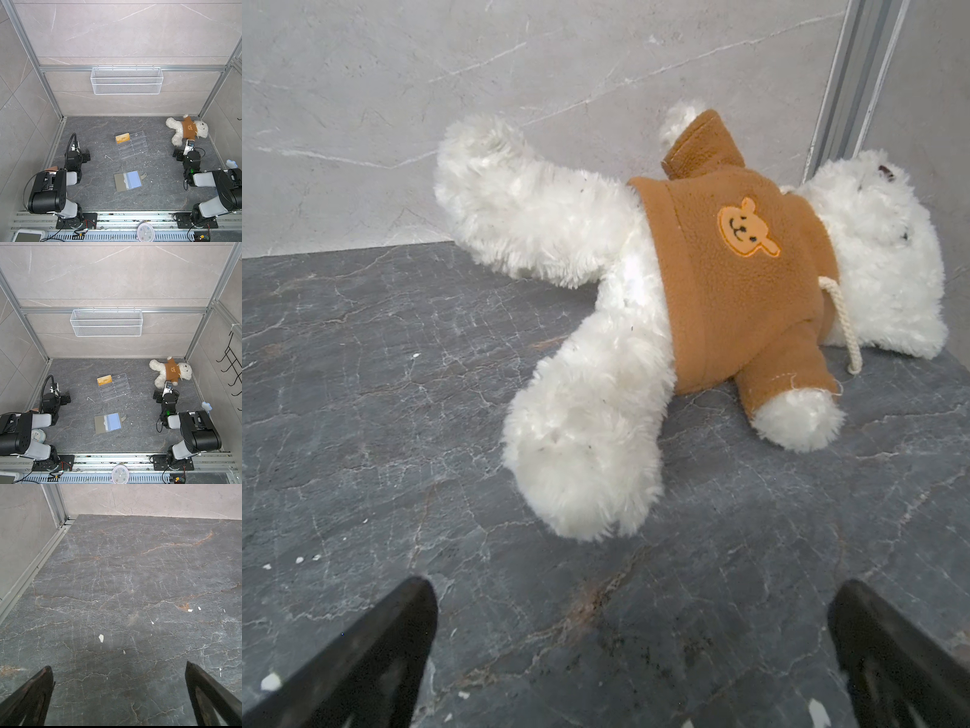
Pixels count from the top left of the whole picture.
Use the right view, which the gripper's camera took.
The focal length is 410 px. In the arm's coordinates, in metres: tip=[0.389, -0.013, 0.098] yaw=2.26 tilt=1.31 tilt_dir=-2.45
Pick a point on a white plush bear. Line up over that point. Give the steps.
White plush bear: pixel (707, 271)
Where the gripper would land: (641, 698)
Offset right in the picture ≈ 0.033 m
Offset up in the picture ≈ 0.147 m
Picture right, in the arm's axes = (cos(yaw), sin(yaw)) = (cos(2.26), sin(2.26)) = (-0.636, 0.772)
Picture up, in the arm's axes = (-sin(yaw), cos(yaw)) = (-0.772, -0.636)
Move = offset right × picture right + offset up × picture up = 0.033 × (-0.636, 0.772) + 0.147 × (-0.772, -0.636) = (-0.134, -0.068) m
New position = tip + move = (0.389, -0.013) + (-0.134, -0.068) = (0.255, -0.081) m
Distance to move = √((-0.134)² + (-0.068)²) = 0.150 m
Already lined up (within 0.02 m)? 0.150 ≥ 0.02, so no
